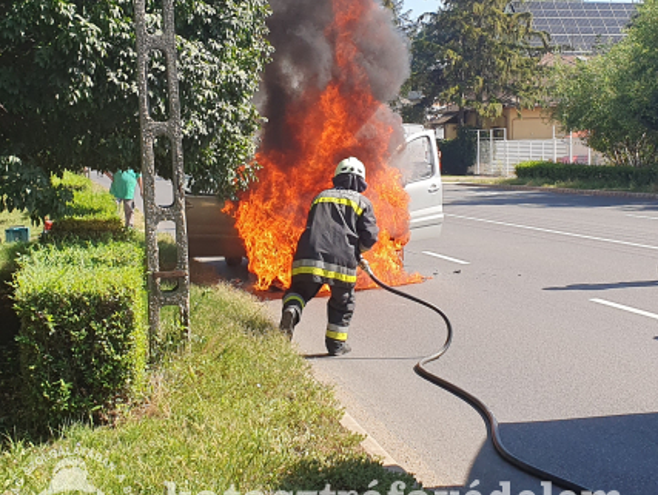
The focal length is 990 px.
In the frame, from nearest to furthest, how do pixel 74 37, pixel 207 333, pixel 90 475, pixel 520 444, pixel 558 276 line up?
pixel 90 475 < pixel 520 444 < pixel 74 37 < pixel 207 333 < pixel 558 276

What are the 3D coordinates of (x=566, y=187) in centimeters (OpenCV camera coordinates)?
(830, -213, 3478)

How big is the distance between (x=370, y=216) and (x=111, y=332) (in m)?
3.17

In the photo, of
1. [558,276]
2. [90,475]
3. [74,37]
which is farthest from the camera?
[558,276]

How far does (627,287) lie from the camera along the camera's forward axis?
10618 mm

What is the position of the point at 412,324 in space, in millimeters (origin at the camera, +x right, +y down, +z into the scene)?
(768, 708, 9236)

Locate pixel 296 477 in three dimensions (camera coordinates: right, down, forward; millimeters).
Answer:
(-151, 1054, 4613)

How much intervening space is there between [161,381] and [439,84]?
1806 inches

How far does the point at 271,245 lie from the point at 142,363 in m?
5.44

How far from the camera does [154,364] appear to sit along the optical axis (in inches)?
246

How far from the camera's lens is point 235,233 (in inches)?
472

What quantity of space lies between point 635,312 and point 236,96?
4.15 m

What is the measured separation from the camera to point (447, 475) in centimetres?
505

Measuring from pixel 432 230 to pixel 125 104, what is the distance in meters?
5.73

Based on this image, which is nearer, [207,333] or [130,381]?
[130,381]

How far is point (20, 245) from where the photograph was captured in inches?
405

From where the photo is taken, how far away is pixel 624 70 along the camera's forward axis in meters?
34.4

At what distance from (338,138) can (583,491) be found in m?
7.98

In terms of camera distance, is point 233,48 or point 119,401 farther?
point 233,48

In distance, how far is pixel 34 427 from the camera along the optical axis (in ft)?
18.2

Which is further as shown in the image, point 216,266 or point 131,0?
point 216,266

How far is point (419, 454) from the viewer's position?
17.8 ft

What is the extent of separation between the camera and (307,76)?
12.7 metres
